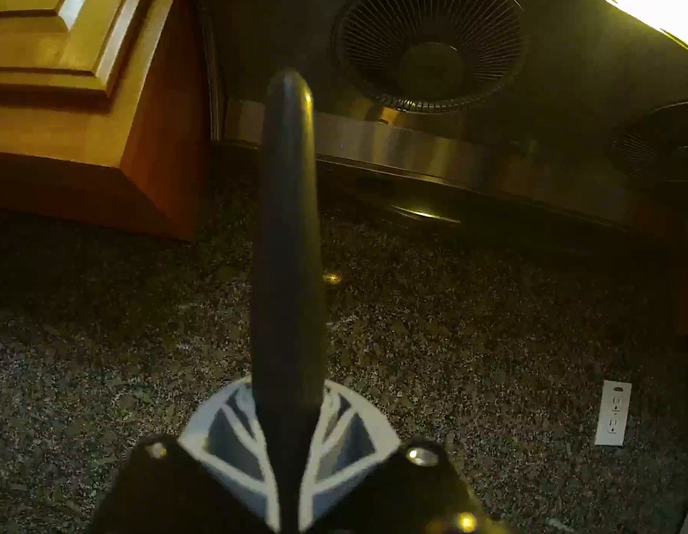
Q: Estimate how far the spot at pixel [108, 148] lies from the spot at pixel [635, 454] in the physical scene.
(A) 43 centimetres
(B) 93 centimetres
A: B
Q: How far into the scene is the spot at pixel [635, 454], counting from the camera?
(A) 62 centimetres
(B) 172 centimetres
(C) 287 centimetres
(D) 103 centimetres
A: A
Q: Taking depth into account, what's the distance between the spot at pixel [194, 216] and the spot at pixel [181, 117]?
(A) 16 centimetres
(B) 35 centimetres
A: A
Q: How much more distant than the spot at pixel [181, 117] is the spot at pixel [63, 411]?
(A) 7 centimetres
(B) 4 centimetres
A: A
